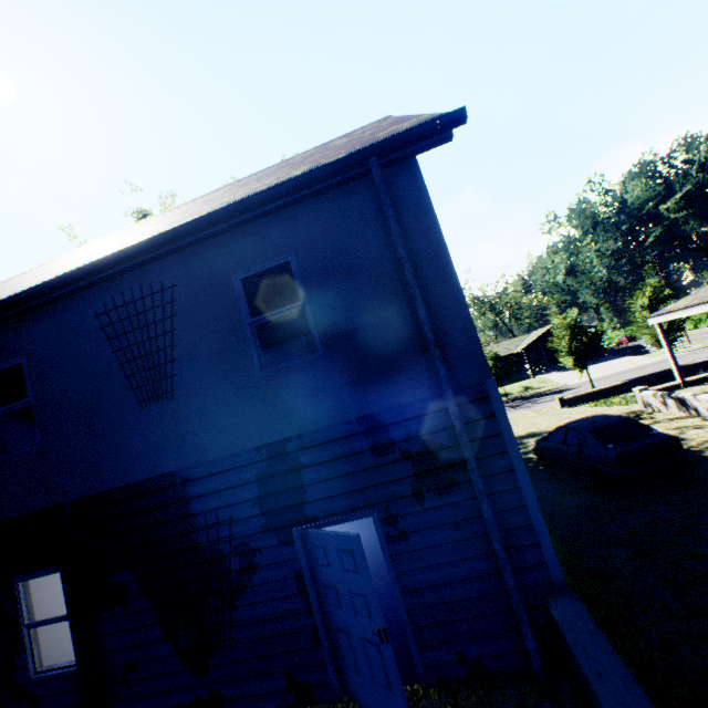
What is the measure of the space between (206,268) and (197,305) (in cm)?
60

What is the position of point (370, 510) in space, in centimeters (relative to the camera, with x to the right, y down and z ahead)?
(22, 211, 477)

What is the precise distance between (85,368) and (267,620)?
15.7ft

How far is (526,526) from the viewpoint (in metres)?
4.41

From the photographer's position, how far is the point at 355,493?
15.9ft

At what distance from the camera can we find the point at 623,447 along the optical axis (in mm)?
8891

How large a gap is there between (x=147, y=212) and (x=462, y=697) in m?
23.1

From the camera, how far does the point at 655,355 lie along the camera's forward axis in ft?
134

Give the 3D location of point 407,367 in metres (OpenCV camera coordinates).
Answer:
(0.73, 0.19, 4.82)

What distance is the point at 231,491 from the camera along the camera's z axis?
17.0ft

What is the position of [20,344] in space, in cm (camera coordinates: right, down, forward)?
(-573, -16, 609)

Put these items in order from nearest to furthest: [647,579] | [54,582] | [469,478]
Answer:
[469,478] → [647,579] → [54,582]

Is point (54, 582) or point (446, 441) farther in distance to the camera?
point (54, 582)

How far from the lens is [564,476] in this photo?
11258 mm

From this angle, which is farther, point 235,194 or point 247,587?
point 235,194

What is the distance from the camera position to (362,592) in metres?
4.23

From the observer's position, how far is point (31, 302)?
18.9 ft

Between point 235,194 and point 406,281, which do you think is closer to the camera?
point 406,281

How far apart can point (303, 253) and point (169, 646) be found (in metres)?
6.10

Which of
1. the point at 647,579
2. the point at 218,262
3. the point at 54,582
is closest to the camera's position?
the point at 218,262

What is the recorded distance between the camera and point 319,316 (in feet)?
16.8

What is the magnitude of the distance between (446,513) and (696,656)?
137 inches

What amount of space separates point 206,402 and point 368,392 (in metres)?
2.49
